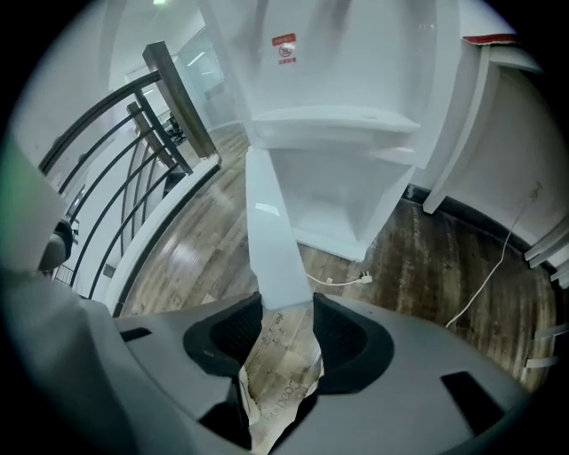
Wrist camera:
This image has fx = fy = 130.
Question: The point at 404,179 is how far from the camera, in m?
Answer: About 0.176 m

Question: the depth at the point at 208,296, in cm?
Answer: About 49.4 cm

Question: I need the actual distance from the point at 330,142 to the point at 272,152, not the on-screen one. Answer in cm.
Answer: About 11.5 cm

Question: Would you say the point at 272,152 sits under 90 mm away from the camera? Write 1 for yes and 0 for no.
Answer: 0

